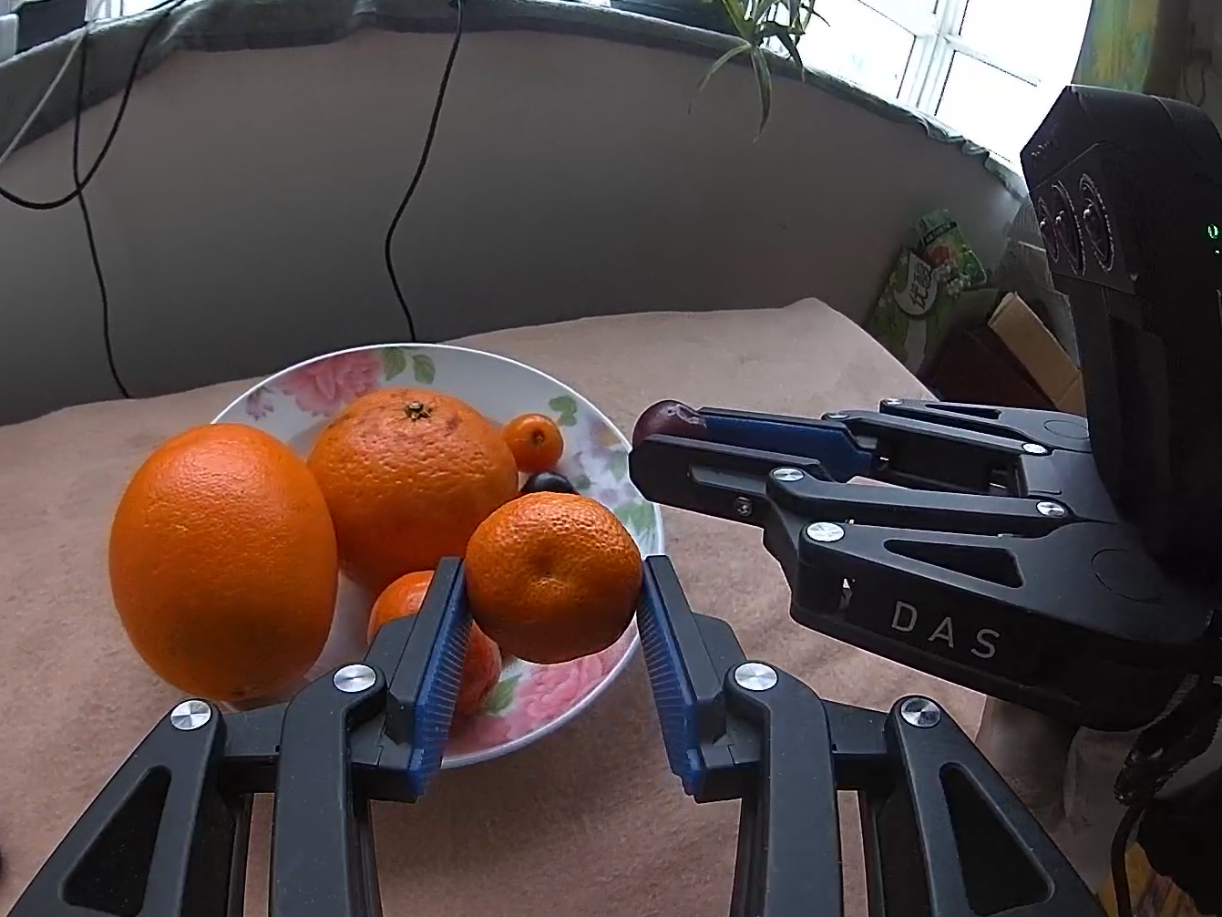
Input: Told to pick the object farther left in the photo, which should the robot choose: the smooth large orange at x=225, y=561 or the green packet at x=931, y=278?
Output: the smooth large orange
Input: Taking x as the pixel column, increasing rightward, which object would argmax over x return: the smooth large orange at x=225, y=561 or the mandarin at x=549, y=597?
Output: the mandarin
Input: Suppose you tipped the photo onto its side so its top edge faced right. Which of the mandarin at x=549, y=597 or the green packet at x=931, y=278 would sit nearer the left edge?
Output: the mandarin
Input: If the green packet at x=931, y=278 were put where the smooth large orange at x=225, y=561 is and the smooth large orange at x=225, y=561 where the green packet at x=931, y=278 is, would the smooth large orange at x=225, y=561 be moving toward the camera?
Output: no
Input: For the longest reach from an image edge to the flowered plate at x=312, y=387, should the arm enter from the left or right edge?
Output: right
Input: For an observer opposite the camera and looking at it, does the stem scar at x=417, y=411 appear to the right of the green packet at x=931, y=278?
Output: yes
